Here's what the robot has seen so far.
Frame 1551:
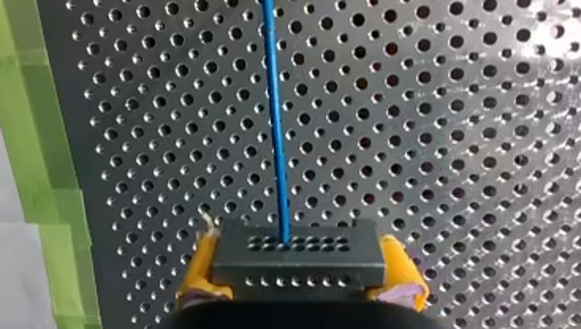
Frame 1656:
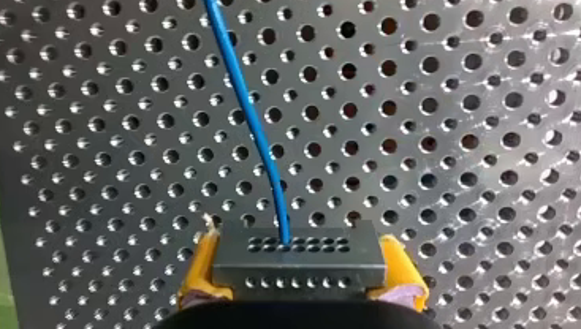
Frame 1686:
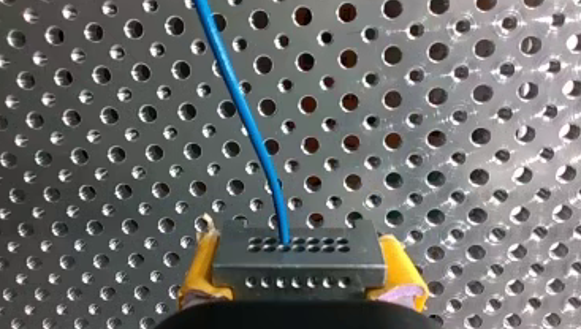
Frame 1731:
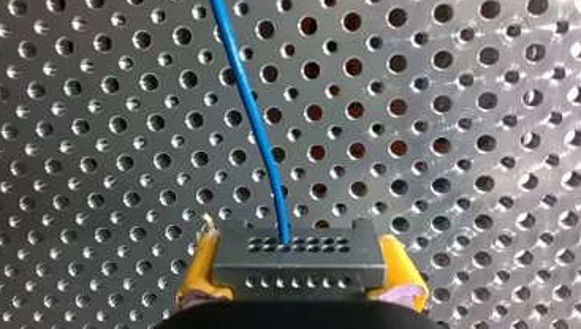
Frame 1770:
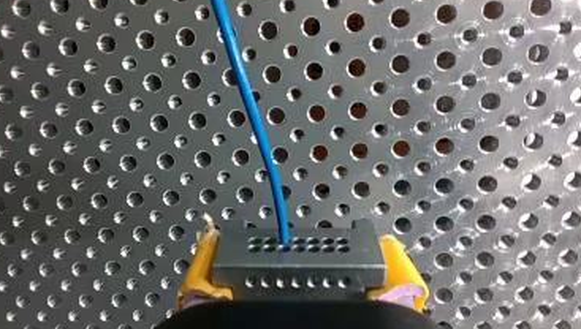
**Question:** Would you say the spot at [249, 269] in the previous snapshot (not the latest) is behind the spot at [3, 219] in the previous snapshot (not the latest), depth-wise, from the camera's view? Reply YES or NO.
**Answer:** NO

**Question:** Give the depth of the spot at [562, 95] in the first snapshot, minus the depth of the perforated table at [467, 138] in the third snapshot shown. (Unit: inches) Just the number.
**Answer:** 3.0

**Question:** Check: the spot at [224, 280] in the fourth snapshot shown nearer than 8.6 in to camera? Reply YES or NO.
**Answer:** YES

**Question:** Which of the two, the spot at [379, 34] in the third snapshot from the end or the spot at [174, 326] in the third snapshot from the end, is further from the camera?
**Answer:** spot at [379, 34] in the third snapshot from the end

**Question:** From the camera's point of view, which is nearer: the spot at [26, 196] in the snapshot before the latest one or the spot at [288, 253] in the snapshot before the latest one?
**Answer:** spot at [288, 253] in the snapshot before the latest one

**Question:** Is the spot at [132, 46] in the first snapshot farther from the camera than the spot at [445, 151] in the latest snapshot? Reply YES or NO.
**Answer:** YES

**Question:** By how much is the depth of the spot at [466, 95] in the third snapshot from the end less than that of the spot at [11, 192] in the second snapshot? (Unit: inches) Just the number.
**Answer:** 2.5

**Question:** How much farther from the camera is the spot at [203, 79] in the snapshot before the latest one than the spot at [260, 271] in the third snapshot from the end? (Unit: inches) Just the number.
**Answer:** 4.9

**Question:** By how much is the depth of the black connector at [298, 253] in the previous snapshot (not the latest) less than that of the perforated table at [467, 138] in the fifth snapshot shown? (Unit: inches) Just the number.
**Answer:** 4.6

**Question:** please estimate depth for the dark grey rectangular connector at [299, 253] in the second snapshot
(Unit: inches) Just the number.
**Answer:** 4.5

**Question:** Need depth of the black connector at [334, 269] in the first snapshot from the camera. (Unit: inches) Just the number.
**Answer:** 4.3

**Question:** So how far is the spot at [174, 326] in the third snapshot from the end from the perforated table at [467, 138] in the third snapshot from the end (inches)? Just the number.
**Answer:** 7.3

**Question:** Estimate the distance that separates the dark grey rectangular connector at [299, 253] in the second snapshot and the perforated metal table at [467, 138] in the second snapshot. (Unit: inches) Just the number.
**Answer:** 6.6

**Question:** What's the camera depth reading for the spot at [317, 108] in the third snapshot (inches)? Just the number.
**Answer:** 9.1

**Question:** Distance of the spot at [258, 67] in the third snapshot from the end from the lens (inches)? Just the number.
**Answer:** 9.2

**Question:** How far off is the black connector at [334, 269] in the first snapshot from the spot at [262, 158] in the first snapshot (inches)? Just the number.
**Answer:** 9.1

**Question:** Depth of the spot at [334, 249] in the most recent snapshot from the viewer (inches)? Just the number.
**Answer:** 4.4

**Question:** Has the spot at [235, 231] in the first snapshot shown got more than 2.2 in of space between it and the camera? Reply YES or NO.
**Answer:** YES

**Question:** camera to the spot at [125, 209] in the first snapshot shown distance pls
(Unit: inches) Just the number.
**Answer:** 14.2

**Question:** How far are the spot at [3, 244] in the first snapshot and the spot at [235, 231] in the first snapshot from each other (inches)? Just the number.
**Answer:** 13.3

